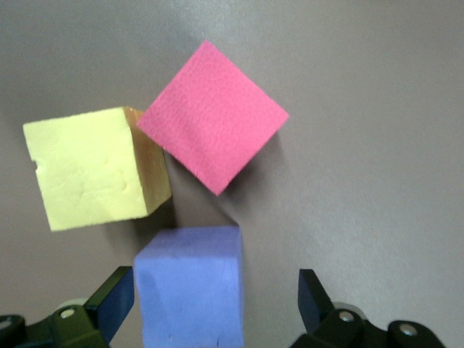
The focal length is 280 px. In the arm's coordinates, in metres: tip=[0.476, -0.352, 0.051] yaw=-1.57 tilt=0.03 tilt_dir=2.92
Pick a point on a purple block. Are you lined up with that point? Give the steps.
Purple block: at (189, 286)
Spot straight below the gripper: (216, 283)
Gap right in the picture ≈ -0.016 m
Gap up in the picture ≈ -0.001 m
Picture right, in the arm's axes = (cos(yaw), sin(yaw)) = (cos(-1.57), sin(-1.57)) = (0.001, -1.000)
Picture up, in the arm's axes = (-sin(yaw), cos(yaw)) = (1.000, 0.001)
Move = gap right × picture right + gap up × picture up = -0.016 × (0.001, -1.000) + (-0.001) × (1.000, 0.001) = (-0.001, 0.016) m
Goal = tip + move = (0.476, -0.352) + (-0.001, 0.016) = (0.475, -0.336) m
Length of the move = √((-0.001)² + 0.016²) = 0.016 m
Lined up (within 0.02 m)? 0.016 < 0.02, so yes
